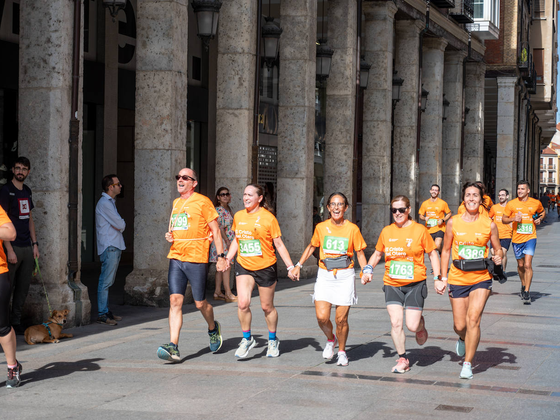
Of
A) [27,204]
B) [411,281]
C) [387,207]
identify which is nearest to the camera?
[411,281]

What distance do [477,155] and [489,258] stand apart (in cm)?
2846

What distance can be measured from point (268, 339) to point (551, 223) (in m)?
45.0

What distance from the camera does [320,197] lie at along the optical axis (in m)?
29.2

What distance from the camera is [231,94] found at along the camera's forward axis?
49.4 feet

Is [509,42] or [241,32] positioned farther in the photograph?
[509,42]

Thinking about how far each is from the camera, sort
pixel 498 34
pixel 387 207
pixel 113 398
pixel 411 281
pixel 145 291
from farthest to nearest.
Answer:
pixel 498 34
pixel 387 207
pixel 145 291
pixel 411 281
pixel 113 398

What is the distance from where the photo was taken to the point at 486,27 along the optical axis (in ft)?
108

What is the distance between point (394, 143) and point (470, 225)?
1736cm

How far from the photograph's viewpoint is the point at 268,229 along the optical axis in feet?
27.6

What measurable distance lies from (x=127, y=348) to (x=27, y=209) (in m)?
2.02

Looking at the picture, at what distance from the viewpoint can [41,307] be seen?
10144 millimetres

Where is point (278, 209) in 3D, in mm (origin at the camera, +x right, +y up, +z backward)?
(-27, 4, -17188)

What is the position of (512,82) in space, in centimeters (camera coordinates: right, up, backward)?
(1064, 580, -4033)

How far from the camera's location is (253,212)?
28.0 feet

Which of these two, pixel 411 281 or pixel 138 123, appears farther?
pixel 138 123

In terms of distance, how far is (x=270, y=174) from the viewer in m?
21.6

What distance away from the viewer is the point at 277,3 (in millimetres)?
24828

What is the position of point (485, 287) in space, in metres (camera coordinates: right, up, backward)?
(1.81, -0.68, -7.76)

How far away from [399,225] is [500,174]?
112 feet

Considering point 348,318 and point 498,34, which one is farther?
point 498,34

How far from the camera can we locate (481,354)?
868 centimetres

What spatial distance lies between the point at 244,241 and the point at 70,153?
3.05 meters
